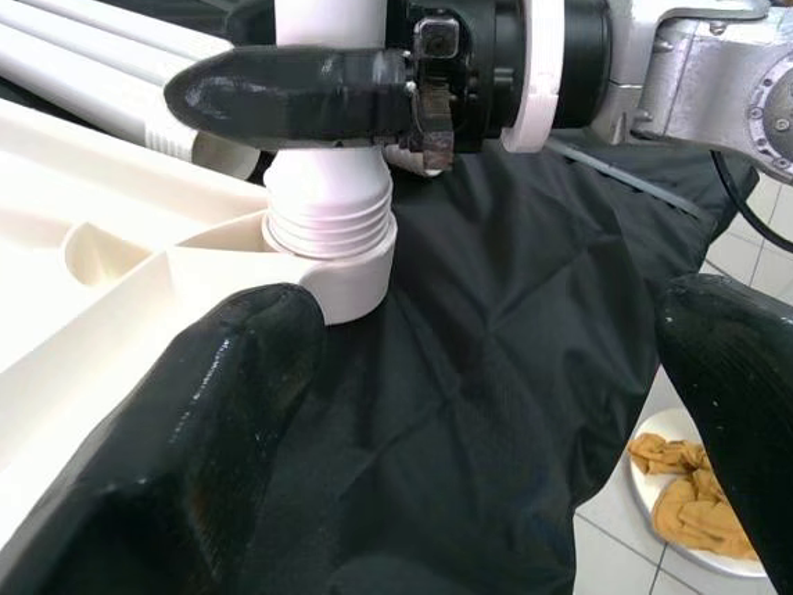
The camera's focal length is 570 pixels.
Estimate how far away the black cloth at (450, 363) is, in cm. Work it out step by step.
True size: about 14.1 cm
Opposite edges: (354, 323), (625, 438)
Size in the image = sqrt((625 - 354)^2 + (438 - 323)^2) = 294 px
Depth = focal length * true size / size in the image = 570 * 14.1 / 294 = 27.3 cm
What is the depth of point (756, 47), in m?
0.17
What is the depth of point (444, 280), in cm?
31.4
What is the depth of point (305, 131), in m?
0.16
